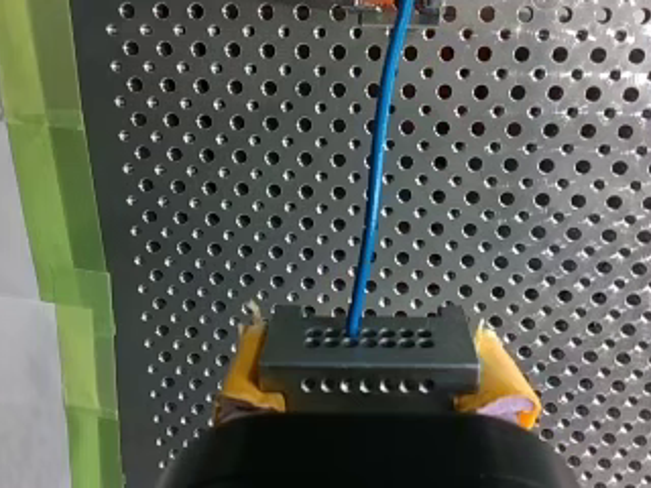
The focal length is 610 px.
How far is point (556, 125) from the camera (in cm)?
34.3
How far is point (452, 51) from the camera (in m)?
0.34
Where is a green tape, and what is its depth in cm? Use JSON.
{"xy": [80, 295], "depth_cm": 41.2}
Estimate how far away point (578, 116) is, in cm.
34.1
